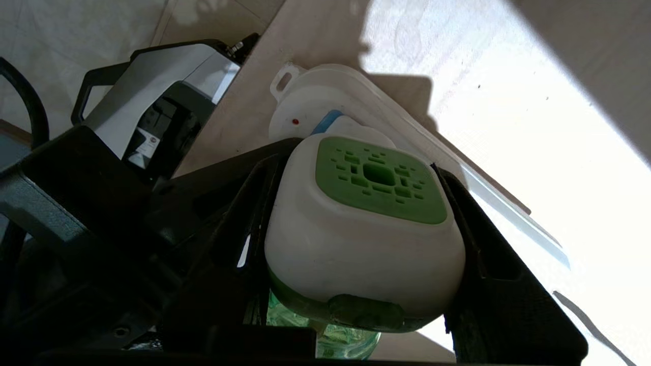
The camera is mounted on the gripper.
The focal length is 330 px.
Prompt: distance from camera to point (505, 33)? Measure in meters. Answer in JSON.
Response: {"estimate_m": 0.158}

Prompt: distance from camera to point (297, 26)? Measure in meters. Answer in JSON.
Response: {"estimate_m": 0.155}

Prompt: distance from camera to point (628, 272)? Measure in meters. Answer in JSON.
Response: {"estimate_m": 0.219}

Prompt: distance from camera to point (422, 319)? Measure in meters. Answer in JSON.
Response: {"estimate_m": 0.081}

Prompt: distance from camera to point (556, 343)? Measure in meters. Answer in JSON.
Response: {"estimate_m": 0.060}

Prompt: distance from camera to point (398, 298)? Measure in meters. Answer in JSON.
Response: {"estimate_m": 0.078}

